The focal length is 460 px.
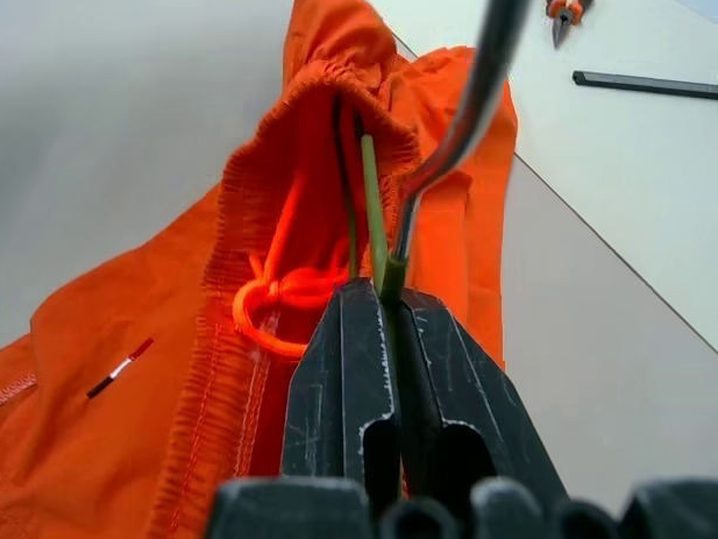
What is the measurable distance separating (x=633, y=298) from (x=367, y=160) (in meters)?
0.23

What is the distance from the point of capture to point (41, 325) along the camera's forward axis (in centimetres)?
20.8

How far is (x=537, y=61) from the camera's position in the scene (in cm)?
41.7

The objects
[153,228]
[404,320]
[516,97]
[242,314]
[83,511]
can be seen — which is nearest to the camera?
[404,320]

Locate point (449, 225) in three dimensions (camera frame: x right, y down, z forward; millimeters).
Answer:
(46, -22, 233)

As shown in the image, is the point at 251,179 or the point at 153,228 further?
the point at 153,228

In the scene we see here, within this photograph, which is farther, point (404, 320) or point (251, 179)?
point (251, 179)

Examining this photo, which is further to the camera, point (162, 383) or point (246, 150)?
point (162, 383)

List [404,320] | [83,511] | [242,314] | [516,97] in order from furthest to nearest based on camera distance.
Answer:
[516,97]
[83,511]
[242,314]
[404,320]

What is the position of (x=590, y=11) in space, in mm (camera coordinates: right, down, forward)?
(243, -271, 483)

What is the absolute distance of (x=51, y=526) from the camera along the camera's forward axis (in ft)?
0.57

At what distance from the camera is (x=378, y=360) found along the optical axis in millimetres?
67

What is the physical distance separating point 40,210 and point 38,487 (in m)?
0.16

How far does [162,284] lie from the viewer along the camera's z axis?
235 millimetres

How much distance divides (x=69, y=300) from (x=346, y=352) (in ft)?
0.66

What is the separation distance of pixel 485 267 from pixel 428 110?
11.0 cm

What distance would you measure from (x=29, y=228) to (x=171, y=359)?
0.13m

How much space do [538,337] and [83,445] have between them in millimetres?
223

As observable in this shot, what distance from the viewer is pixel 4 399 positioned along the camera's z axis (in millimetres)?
200

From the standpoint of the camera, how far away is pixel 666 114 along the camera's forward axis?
0.39 metres

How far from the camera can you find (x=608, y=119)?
0.38 m

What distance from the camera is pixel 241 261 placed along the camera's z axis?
147mm

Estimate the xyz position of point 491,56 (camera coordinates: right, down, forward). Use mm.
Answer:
(17, -28, 60)
